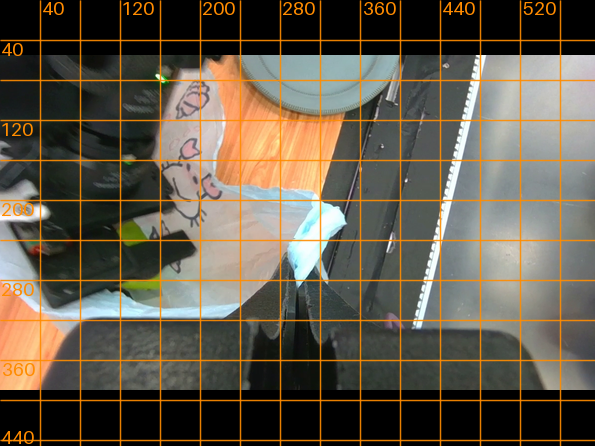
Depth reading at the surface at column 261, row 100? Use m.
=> 0.424
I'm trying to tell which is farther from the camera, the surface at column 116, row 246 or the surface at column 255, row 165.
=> surface at column 255, row 165
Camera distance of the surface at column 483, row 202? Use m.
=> 0.424
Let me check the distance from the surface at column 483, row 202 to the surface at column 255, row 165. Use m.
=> 0.304
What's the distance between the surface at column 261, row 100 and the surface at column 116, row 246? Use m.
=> 0.285
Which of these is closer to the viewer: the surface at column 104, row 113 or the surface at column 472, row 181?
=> surface at column 104, row 113
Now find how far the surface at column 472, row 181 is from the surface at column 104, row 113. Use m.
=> 0.425
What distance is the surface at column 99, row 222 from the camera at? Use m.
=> 0.200
